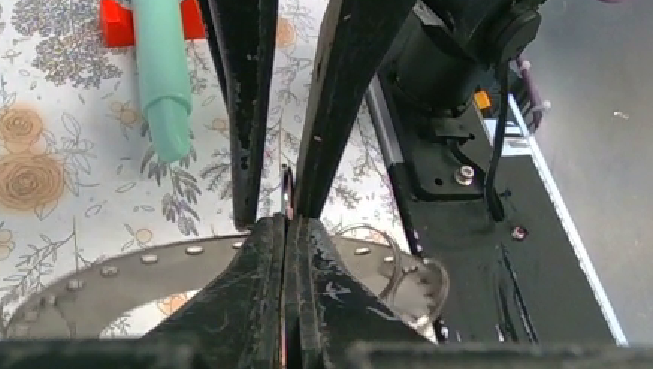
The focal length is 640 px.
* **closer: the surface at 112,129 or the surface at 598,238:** The surface at 112,129
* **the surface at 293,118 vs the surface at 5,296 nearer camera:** The surface at 5,296
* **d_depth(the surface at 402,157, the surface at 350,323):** 38 centimeters
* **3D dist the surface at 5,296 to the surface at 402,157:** 27 centimeters
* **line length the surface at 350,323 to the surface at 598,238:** 43 centimeters
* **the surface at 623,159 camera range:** 53 centimeters
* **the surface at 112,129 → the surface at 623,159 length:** 40 centimeters
